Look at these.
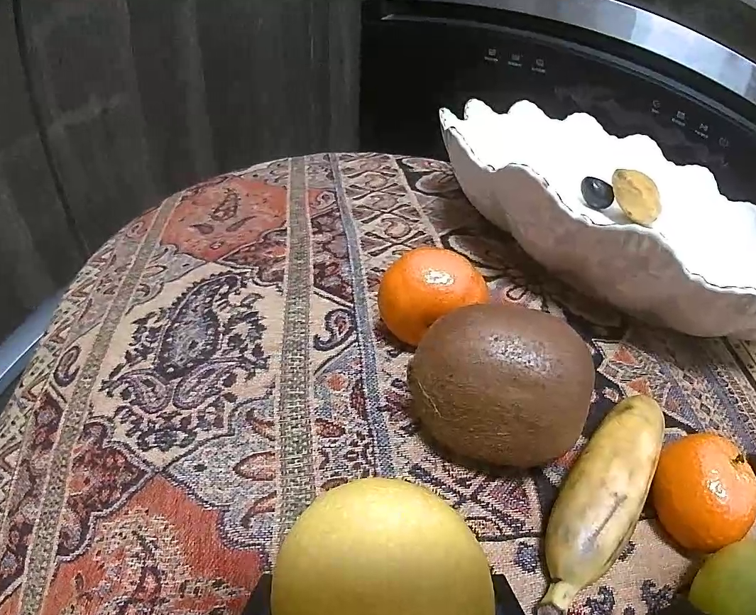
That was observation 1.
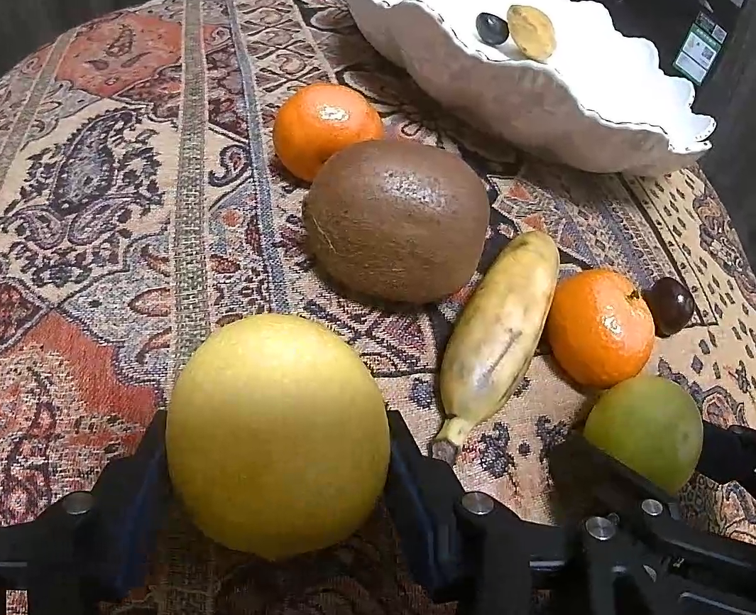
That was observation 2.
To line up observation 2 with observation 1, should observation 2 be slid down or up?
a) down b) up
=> a
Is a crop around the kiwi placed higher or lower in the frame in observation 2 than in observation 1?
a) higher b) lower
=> a
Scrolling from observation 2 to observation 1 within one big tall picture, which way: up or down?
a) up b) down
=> a
